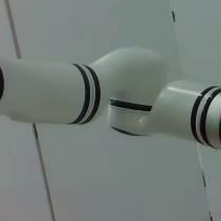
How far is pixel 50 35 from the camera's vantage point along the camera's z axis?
132.6cm

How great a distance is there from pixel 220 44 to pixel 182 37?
77 mm

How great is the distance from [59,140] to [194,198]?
1.036 ft

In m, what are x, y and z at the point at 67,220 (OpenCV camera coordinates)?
(-0.092, 0.240, 1.414)

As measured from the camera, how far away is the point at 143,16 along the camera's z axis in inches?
50.43

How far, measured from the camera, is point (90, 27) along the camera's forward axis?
130.9 centimetres

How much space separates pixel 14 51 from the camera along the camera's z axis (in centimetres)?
133.9

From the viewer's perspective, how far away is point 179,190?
4.444 feet

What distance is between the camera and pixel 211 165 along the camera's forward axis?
4.433ft

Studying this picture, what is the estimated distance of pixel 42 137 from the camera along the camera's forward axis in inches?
54.98

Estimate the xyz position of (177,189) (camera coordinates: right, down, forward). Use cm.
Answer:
(14.3, 16.9, 135.5)

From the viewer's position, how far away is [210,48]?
4.048ft

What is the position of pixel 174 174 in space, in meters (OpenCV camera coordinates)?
(0.136, 0.137, 1.352)

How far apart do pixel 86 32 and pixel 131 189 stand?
1.143 feet

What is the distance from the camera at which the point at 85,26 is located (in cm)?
131.1
